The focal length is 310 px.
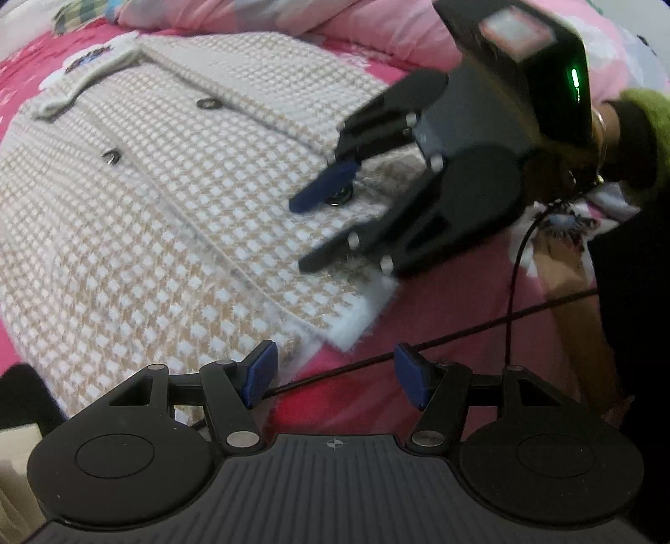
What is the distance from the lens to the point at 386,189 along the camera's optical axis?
0.239 m

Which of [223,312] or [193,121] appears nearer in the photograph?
[223,312]

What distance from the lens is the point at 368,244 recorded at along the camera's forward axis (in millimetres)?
165

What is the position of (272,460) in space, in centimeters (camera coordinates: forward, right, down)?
(5.5, -1.3, 3.8)

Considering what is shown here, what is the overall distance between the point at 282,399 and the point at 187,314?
0.234ft

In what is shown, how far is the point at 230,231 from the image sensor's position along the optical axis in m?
0.195

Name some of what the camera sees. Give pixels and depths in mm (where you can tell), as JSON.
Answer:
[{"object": "black cable", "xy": [462, 334]}, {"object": "pink bedspread", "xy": [440, 301], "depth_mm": 224}, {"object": "pink quilt", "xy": [356, 25], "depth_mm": 354}]

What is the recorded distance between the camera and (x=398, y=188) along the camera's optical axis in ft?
0.785

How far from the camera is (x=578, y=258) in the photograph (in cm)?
30.3

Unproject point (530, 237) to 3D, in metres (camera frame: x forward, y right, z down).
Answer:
(0.297, 0.215, -0.041)

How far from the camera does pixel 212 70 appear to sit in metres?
0.298

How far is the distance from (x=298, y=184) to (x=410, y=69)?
1.031 feet

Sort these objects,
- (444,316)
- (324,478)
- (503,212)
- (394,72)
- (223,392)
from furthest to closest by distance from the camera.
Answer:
(394,72) > (444,316) > (503,212) > (223,392) > (324,478)

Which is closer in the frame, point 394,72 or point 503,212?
point 503,212

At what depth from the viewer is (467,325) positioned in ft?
0.724

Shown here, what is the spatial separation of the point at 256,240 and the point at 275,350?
87 millimetres

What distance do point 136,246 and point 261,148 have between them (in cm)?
12.8

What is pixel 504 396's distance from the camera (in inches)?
2.89
